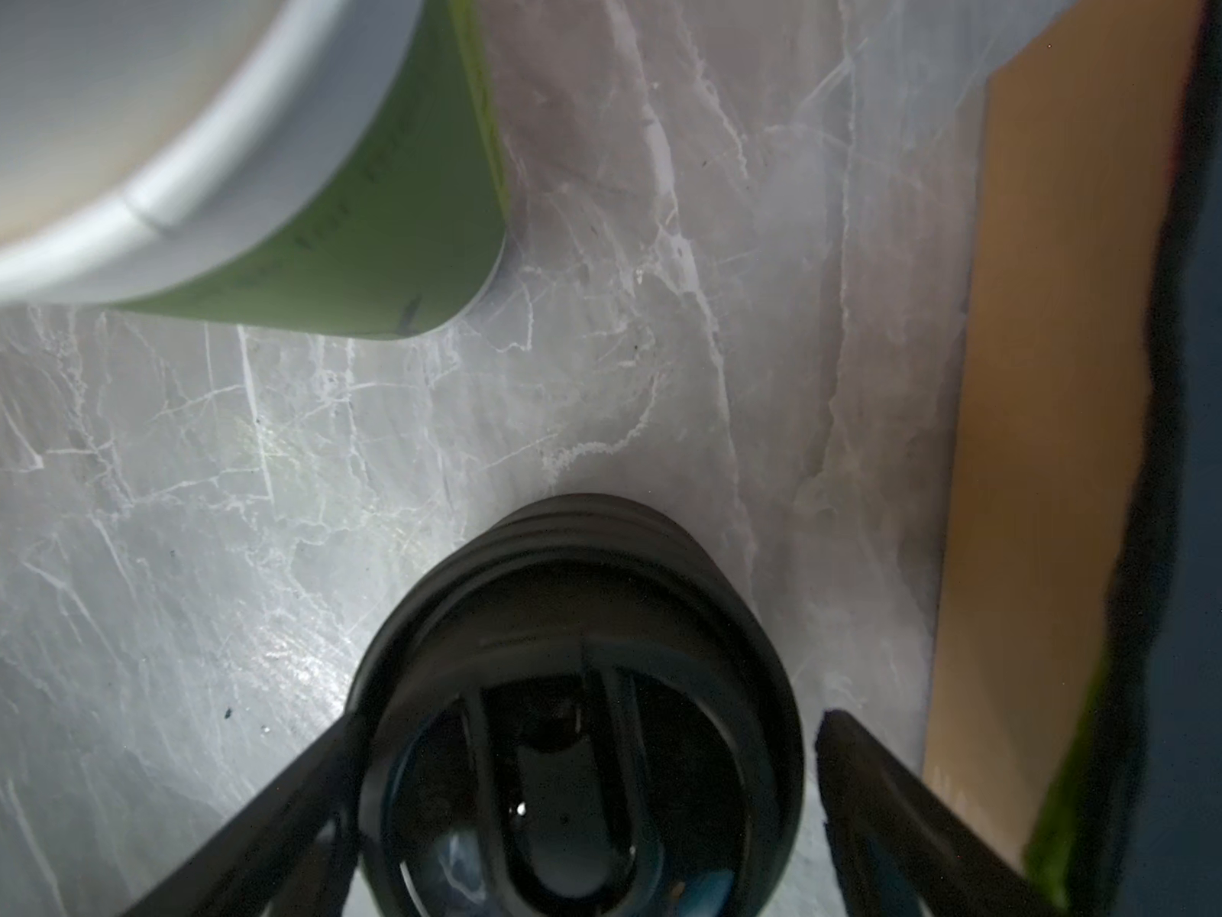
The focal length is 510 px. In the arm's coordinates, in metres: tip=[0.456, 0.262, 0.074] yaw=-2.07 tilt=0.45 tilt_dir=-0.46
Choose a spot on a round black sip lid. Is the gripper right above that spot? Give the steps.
Round black sip lid: pixel (573, 701)
Spot straight below the gripper: (589, 737)
Offset right in the image ~ -0.003 m
Offset up in the image ~ 0.012 m
Image right, in the arm's axes = (cos(yaw), sin(yaw)) = (cos(-2.07), sin(-2.07)) = (-0.479, -0.878)
Image up, in the arm's axes = (-sin(yaw), cos(yaw)) = (0.878, -0.479)
Move = offset right * image right + offset up * image up = -0.003 * (-0.479, -0.878) + 0.012 * (0.878, -0.479) = (0.012, -0.003) m
Target = tip + move = (0.456, 0.262) + (0.012, -0.003) = (0.468, 0.259) m
Distance to move = sqrt(0.012**2 + (-0.003)**2) = 0.012 m
Lined up (within 0.02 m)? 0.012 < 0.02, so yes
